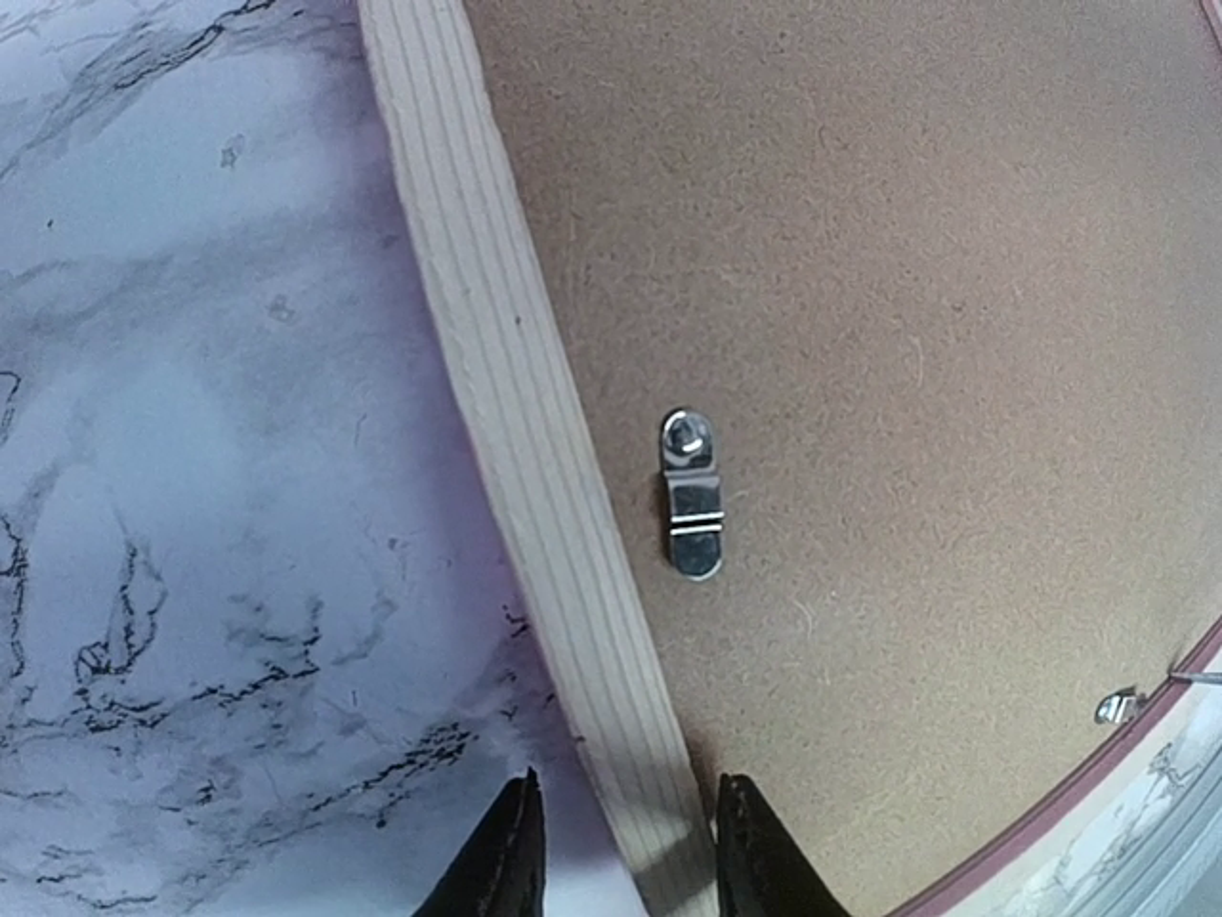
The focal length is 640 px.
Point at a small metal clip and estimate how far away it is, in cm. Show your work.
Pixel: (690, 457)
Opposite edges: (684, 409), (701, 580)
Size in pixels = sqrt((701 - 684)^2 + (580 - 409)^2) = 172 px
Physical size ≈ 2.5 cm
Depth = focal length * physical size / size in pixels = 640 * 2.5 / 172 = 9.3 cm
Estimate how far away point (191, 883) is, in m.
0.083
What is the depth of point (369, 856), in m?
0.093
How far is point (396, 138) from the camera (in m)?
0.073
